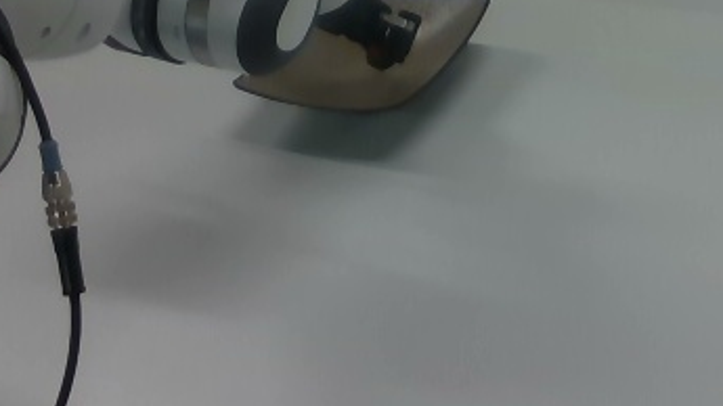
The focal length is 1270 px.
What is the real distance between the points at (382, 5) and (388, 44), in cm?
6.7
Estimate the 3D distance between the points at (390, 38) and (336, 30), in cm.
9.2
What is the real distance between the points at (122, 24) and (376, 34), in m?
0.289
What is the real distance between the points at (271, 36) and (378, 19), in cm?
20.9
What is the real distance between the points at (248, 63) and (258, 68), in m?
0.012
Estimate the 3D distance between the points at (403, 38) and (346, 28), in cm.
5.7
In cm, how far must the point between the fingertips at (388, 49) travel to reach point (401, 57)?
2.5
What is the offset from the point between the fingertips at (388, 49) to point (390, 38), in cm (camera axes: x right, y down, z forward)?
0.7, -1.0, -5.3
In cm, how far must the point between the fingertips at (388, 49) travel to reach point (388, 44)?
6.1
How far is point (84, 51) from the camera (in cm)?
81.8
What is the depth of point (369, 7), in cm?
117.8
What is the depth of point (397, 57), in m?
1.289
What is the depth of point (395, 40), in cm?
125.6
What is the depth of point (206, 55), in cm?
100.9
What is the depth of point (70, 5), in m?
0.773
